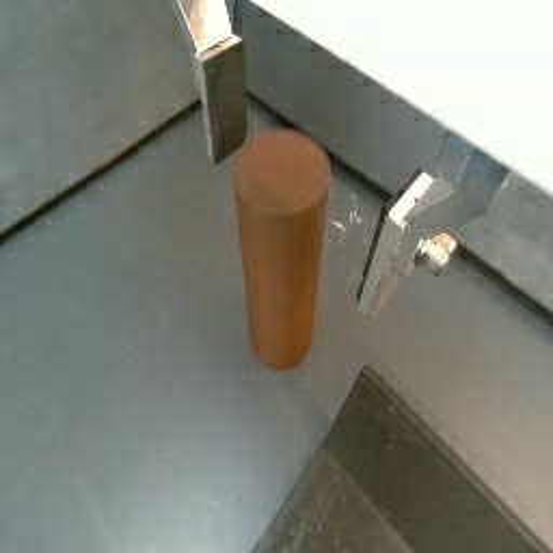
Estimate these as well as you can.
How much distance separates the camera from the spot at pixel (93, 201)?
11.0 inches
If you measured straight from the spot at pixel (208, 268) to the spot at pixel (89, 303) with a ruler, what would you get?
3.3 inches
From where the camera is, is the spot at pixel (22, 439) the more distant one compared to the spot at pixel (163, 169)? True or false?
false
Depth ordering question: the spot at pixel (171, 31) in front of the spot at pixel (89, 303) relative to the camera? True or false?
false
What's the distance to the spot at pixel (143, 322) from the camera position?
8.9 inches
In three-dimensional space, how far apart are the spot at pixel (143, 322) and the spot at pixel (171, 31)?
8.5 inches
